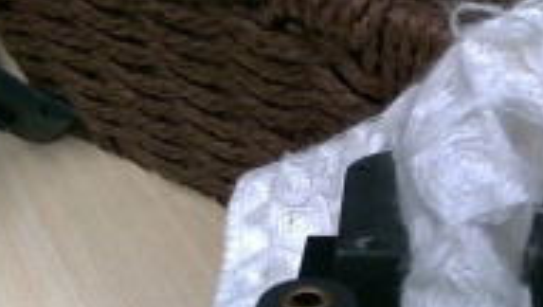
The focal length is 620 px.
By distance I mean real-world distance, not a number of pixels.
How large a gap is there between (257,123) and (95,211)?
0.299 feet

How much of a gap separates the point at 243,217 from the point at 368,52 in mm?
41

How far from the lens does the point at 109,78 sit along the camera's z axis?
0.208 metres

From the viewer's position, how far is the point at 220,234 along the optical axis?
228 mm

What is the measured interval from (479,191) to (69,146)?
0.211m

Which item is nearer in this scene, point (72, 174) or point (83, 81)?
point (83, 81)

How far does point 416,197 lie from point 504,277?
15mm

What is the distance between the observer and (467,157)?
0.251 feet

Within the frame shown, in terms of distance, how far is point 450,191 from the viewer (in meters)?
0.076

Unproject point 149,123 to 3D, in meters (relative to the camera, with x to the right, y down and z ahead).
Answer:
(-0.039, -0.010, 0.214)

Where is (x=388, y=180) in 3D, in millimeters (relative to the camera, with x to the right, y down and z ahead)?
(17, 4, 90)

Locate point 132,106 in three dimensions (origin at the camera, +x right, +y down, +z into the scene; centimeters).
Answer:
(-4.5, -1.6, 21.6)

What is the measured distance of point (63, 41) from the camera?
7.97 inches

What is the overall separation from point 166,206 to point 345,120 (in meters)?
0.110

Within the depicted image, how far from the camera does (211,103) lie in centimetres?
18.1

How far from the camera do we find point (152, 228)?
233mm

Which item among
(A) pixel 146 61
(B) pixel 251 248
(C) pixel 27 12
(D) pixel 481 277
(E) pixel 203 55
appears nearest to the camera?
(D) pixel 481 277

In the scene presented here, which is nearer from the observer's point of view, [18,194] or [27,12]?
[27,12]

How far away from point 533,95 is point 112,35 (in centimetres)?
13.7

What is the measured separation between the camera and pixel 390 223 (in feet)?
0.264

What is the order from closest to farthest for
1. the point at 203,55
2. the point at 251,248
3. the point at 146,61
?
the point at 251,248 < the point at 203,55 < the point at 146,61

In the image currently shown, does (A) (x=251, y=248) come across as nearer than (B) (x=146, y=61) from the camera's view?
Yes

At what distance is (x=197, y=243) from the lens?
227 mm
